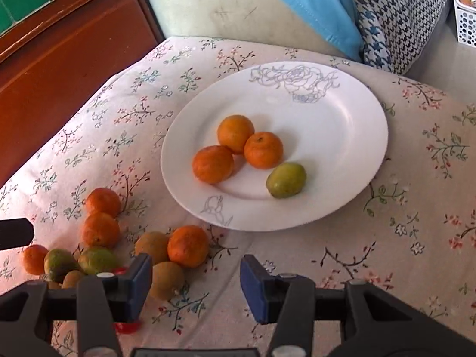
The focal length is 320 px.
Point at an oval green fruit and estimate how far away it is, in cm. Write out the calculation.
Location: (285, 181)
Edges: (267, 189), (305, 170)
Size in the image = √((305 - 267)² + (189 - 170)²) = 42 px
Real size ≈ 3.1 cm
Depth = focal length × real size / size in the image = 320 × 3.1 / 42 = 23.6 cm
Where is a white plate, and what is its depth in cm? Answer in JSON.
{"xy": [331, 124], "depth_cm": 25.9}
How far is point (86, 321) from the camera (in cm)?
6.8
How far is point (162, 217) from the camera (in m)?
0.271
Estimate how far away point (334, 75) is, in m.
0.282
